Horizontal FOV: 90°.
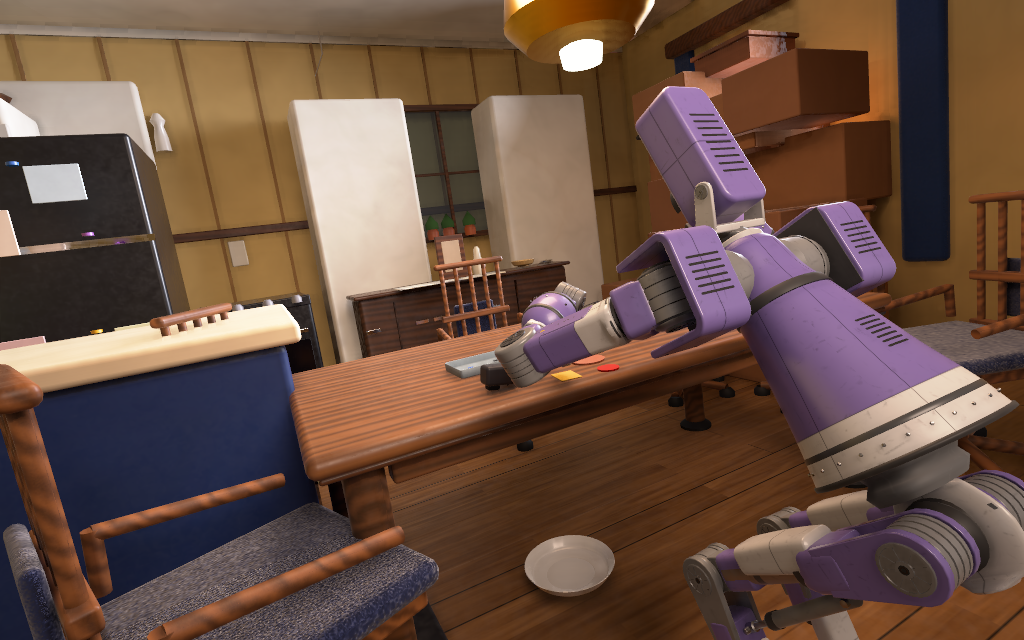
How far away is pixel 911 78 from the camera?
3.236 meters

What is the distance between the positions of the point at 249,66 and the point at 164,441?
11.766ft

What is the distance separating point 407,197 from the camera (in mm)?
4160

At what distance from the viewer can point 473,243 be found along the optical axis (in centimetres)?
497.0

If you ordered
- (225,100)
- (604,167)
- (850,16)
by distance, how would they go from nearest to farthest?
(850,16) < (225,100) < (604,167)

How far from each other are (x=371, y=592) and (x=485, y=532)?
112.0 cm

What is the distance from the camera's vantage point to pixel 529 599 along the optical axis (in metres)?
1.635

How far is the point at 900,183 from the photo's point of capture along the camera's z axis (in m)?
3.416

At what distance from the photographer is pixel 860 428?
0.673 meters

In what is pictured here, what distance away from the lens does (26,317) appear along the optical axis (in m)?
2.860

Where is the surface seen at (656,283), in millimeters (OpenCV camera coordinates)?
(226, -57, 806)

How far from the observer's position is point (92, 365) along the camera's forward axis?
4.590ft

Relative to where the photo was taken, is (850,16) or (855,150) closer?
(855,150)

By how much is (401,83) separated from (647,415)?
3.537m

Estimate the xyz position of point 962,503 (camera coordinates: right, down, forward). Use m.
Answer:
(0.597, 0.243, 0.683)

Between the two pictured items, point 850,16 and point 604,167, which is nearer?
point 850,16

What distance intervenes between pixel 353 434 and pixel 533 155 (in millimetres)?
3853

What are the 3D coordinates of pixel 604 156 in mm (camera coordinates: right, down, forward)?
(996, -1760, 5550)

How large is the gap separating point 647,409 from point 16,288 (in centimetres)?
362.8

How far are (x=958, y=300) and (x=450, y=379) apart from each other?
11.463 ft

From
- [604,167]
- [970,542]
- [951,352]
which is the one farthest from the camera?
[604,167]

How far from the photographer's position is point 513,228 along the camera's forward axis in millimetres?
4549

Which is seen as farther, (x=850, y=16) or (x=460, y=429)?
(x=850, y=16)
